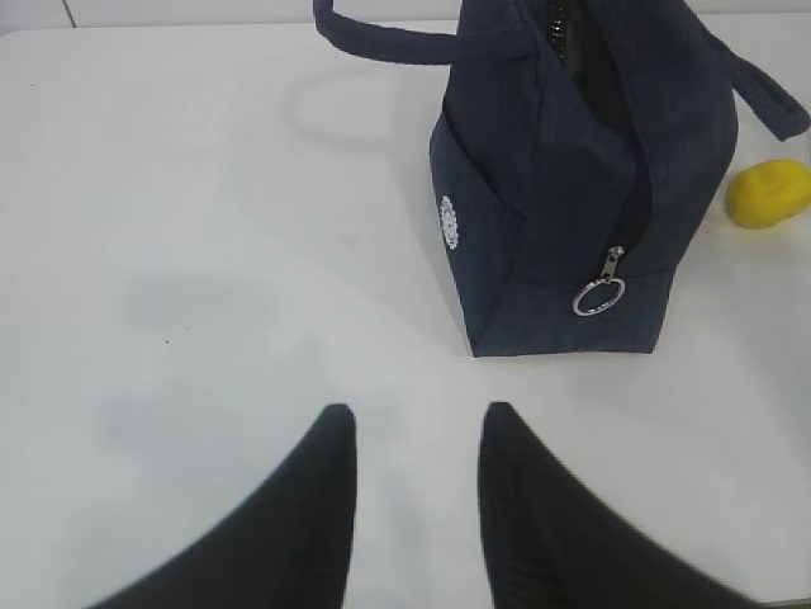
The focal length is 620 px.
**Question:** Which side of the white round emblem are the gripper jaws on in the image, right or left?
**Answer:** left

**Question:** left or right: gripper position relative to the bag seen at (570, 192) in the image?
**Answer:** left

**Question:** Can you tell me whether moving the gripper 0.2 m forward would leave its fingertips short of the white round emblem? Answer yes or no.
**Answer:** Yes

